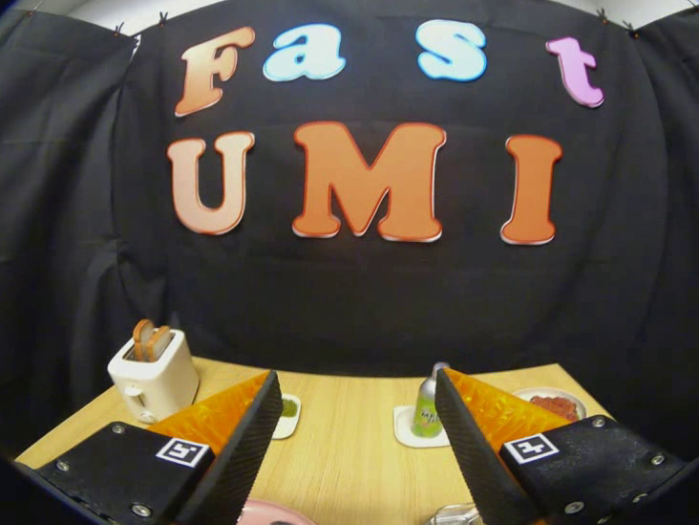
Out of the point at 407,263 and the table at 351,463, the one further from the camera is the point at 407,263.
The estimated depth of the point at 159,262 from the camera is 89.0 cm.
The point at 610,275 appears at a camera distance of 68.7 cm.
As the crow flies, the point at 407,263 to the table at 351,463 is 53.8 cm.
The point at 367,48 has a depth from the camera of 62.4 cm.
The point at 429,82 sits 63.4 cm from the camera.
